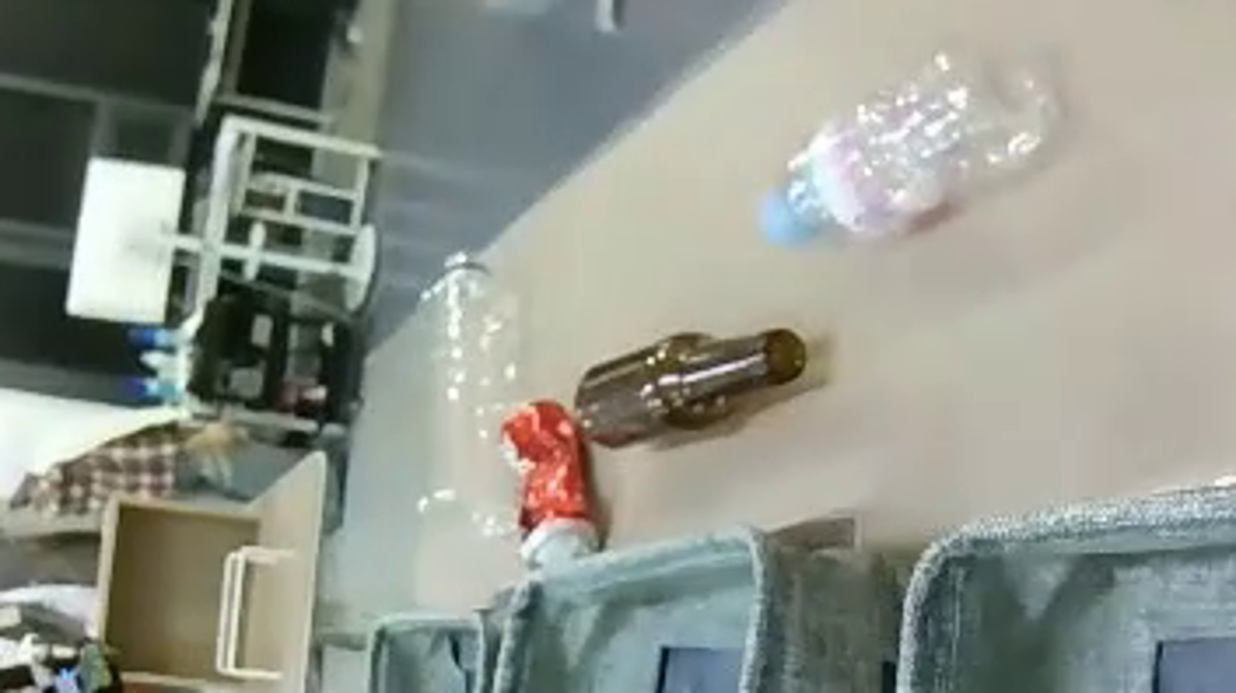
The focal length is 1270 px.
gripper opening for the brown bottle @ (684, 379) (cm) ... 5
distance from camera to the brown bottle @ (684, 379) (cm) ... 66
